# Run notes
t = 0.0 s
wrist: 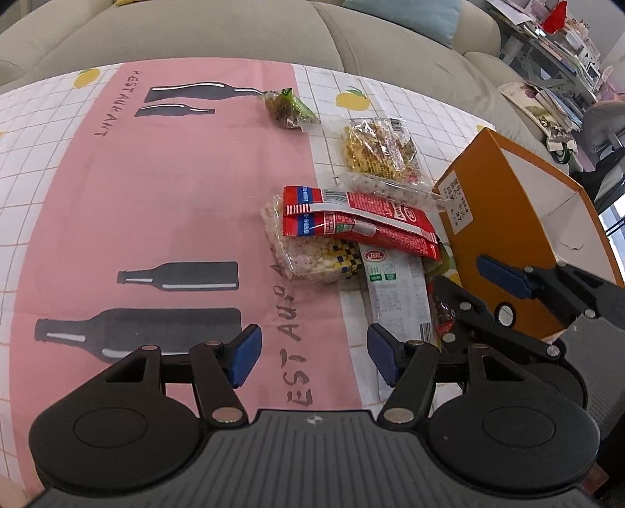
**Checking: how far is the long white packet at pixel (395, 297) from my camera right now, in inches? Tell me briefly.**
Around 9.0 inches.

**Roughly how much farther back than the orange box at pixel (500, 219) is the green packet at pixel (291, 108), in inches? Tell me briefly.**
2.4 inches, approximately.

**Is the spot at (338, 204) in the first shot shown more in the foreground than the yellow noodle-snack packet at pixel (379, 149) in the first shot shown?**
yes

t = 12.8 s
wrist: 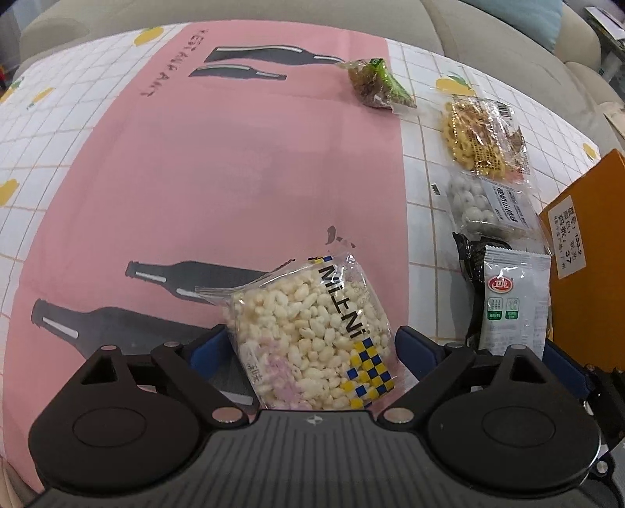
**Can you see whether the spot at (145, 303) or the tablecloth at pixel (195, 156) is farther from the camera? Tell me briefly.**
The tablecloth at pixel (195, 156) is further.

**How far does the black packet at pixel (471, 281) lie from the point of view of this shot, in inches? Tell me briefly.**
Maybe 6.6 inches.

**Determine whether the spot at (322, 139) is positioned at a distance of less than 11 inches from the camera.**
yes

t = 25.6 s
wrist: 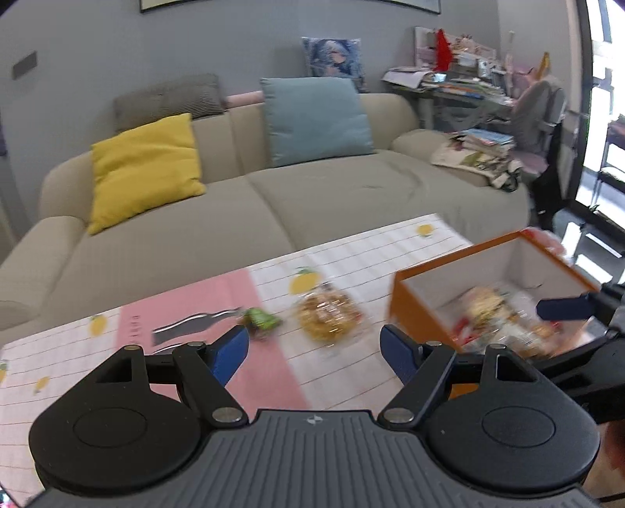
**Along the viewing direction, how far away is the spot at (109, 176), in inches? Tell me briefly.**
33.6 inches, roughly.

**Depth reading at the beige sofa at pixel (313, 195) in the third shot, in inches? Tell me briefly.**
Its depth is about 33.7 inches.

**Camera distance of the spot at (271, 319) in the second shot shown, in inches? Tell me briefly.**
That's 5.1 inches.

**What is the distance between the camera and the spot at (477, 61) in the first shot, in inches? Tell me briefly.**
Depth: 36.6 inches.

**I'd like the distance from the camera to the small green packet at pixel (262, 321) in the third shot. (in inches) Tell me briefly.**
The small green packet at pixel (262, 321) in the third shot sits about 17.1 inches away.

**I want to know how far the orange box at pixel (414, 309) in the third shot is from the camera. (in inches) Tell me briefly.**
The camera is 13.0 inches from the orange box at pixel (414, 309) in the third shot.

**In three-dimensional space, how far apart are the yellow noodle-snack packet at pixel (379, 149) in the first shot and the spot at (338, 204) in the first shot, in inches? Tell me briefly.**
Estimated: 5.1 inches.

